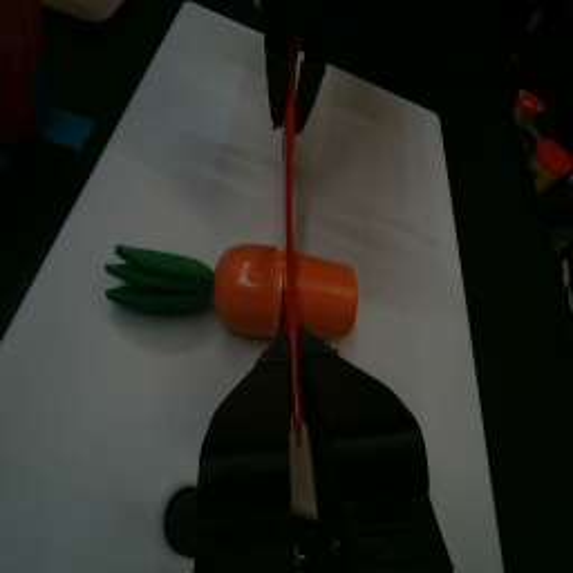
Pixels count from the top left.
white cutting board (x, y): (426, 227)
